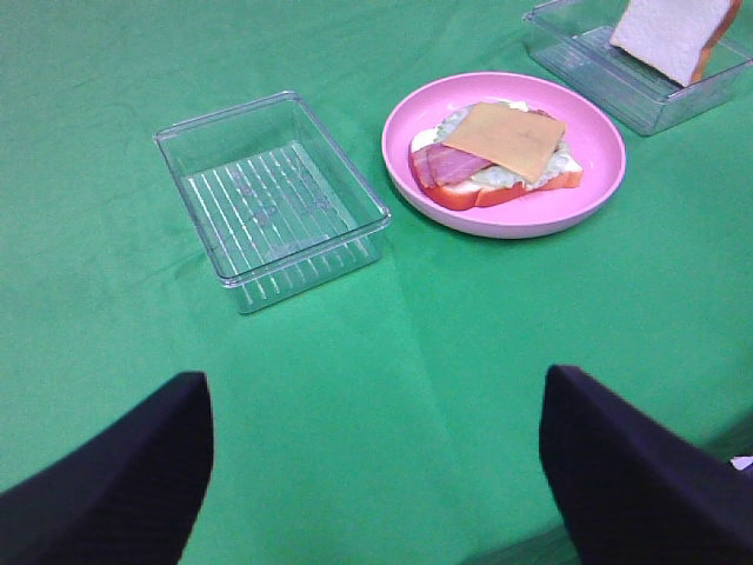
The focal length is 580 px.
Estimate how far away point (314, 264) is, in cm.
44.1
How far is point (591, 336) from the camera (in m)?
0.418
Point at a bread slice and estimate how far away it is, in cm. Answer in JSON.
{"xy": [673, 35], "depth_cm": 60.4}
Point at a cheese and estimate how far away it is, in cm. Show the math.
Location: (519, 140)
Edges: (466, 117), (551, 154)
Size in pixels = √((551 - 466)² + (154 - 117)²) = 93 px
Real size ≈ 8.5 cm
Distance from the camera = focal length · real size / size in pixels = 580 · 8.5 / 93 = 53.0 cm
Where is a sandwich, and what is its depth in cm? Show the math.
Location: (492, 153)
Edges: (412, 171), (562, 137)
Size in pixels = √((562 - 412)² + (171 - 137)²) = 154 px
Real size ≈ 13.6 cm
Distance from the camera = focal length · real size / size in pixels = 580 · 13.6 / 154 = 51.2 cm
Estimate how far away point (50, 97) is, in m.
0.622
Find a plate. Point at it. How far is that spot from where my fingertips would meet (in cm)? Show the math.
Where the fingertips would meet: at (373, 409), depth ≈ 12.1 cm
Plate: at (545, 212), depth ≈ 49.4 cm
Forward = object depth - fingertip depth = 49.4 - 12.1 = 37.3 cm
Right of the fingertips ≈ 14.5 cm
Down from the fingertips ≈ -6.9 cm
Distance = √(forward² + right² + down²) = √(37.3² + 14.5² + (-6.9)²) = 40.6 cm
